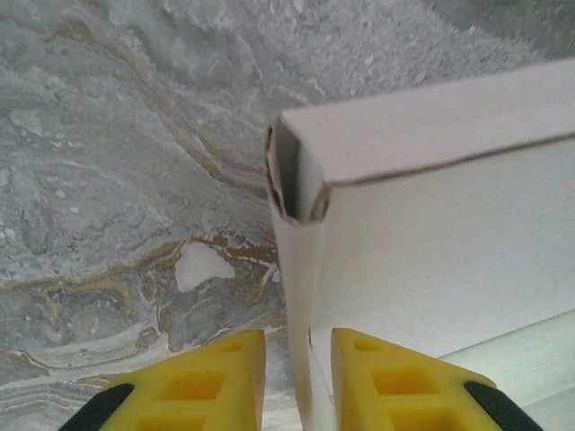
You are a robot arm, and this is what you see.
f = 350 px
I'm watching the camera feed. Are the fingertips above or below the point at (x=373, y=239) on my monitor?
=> below
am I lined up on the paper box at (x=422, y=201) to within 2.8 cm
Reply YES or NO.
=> NO
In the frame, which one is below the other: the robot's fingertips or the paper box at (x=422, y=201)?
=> the robot's fingertips
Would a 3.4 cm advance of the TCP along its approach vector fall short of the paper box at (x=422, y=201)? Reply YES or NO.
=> YES
